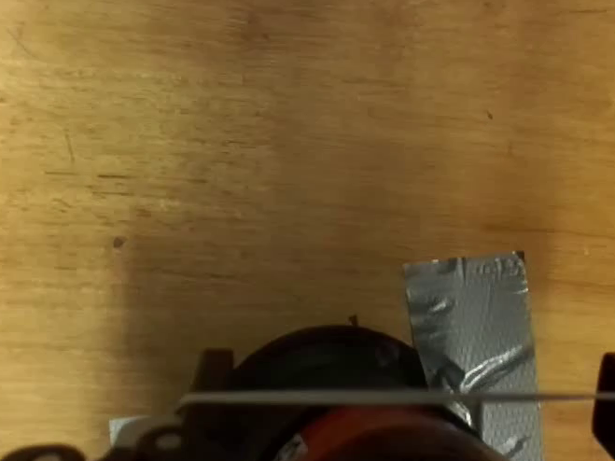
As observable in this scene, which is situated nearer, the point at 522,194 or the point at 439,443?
the point at 439,443

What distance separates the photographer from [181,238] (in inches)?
9.96

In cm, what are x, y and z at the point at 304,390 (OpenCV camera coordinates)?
(-0.1, 5.7, 24.1)

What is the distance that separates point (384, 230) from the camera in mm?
263

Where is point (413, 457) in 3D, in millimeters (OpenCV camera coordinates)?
(23, 50, 148)

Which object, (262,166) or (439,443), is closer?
(439,443)

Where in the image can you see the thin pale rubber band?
[529,397]

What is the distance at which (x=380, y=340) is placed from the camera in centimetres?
25.7

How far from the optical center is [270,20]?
260mm

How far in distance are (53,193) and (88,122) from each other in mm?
29

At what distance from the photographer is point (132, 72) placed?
0.830 feet

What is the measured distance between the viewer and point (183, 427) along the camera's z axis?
115 mm

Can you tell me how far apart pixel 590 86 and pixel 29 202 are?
0.218 m

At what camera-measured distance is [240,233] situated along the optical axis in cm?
25.6

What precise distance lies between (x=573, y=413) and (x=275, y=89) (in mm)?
172

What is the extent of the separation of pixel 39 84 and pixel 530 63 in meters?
0.185

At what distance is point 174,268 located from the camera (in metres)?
0.252

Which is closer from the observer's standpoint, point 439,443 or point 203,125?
point 439,443
